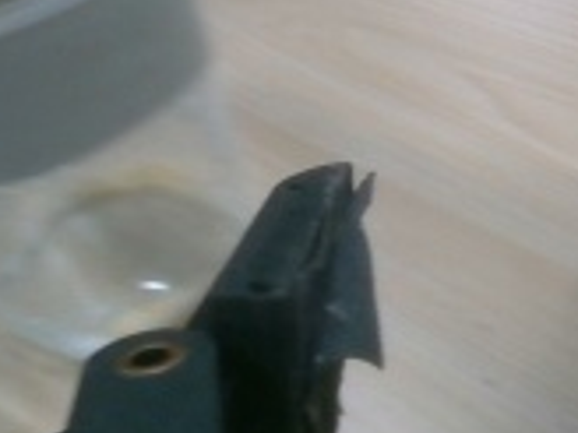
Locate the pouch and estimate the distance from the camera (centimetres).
I can't tell, because I don't see any pouch.

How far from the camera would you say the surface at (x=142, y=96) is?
17.7 cm.

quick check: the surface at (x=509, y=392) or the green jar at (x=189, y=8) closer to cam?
I can't tell, because I don't see any green jar.

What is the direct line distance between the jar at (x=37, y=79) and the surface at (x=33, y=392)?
9.7 cm.

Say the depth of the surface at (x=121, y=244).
22.3 cm.

